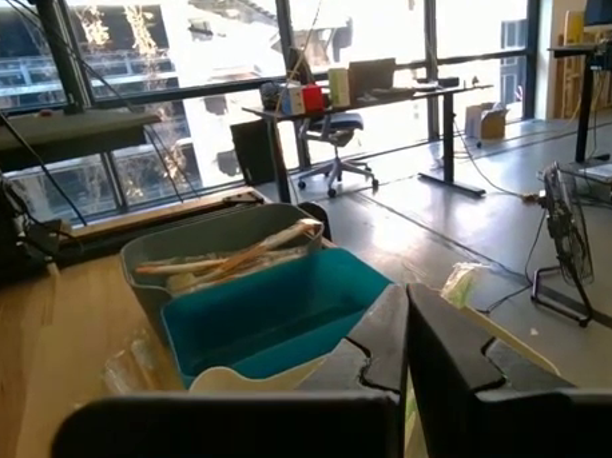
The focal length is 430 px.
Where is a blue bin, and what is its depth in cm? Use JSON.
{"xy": [257, 325], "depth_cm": 43.5}
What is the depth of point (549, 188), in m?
1.83
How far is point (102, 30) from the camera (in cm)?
298.9
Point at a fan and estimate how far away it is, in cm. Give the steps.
Pixel: (559, 199)
Edges: (562, 174), (562, 314)
Span in pixels = 314 − 174 = 140 px
Real span ≈ 58.9 cm
Depth = focal length × real span ÷ span in pixels = 430 × 58.9 ÷ 140 = 180.9 cm
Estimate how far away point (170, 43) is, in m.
3.21
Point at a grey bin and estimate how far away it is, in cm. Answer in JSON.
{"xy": [226, 233], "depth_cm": 54.2}
